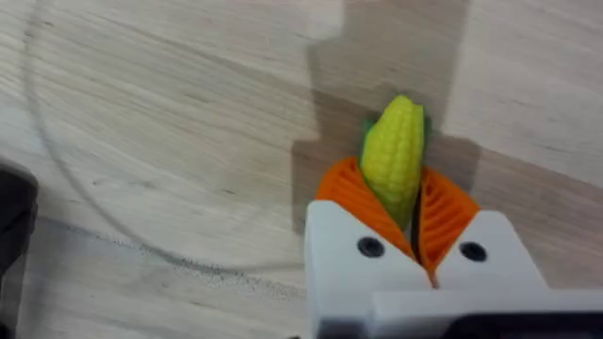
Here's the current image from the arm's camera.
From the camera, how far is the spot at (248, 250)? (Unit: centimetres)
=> The camera is 22.3 cm from the spot at (248, 250).
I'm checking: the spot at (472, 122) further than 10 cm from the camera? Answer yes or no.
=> yes
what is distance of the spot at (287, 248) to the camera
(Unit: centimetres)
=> The spot at (287, 248) sits about 22.2 cm away.
